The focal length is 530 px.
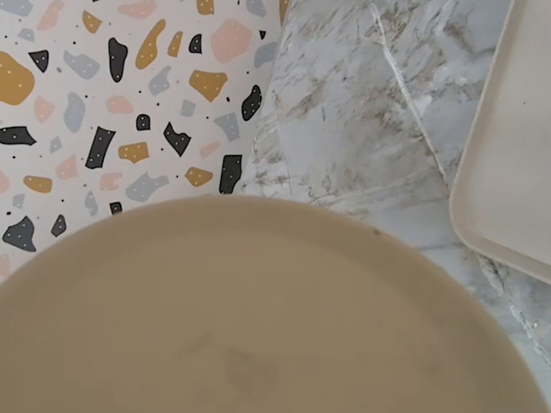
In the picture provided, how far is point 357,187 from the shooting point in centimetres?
52.1

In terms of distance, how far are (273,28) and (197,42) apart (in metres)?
0.12

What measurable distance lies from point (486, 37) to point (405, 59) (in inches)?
3.21

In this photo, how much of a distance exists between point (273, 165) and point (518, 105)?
1.000ft

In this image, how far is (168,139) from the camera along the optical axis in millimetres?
713

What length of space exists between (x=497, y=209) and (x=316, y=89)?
259mm

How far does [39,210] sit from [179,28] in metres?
0.28

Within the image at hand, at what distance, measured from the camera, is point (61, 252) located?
0.08 metres

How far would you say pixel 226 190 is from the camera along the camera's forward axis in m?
0.78

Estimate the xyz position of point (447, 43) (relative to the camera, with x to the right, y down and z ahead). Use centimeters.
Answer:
(14.4, -13.1, 46.0)

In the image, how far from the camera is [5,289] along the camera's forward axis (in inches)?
2.79

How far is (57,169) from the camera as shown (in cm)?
64.9

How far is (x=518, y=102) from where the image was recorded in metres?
0.40

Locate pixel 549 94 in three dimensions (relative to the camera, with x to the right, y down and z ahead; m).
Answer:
(0.185, -0.073, 0.378)

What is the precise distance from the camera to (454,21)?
1.494 ft

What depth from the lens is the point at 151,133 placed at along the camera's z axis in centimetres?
69.8

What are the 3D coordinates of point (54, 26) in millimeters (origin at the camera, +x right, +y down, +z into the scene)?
(-265, -201, 604)
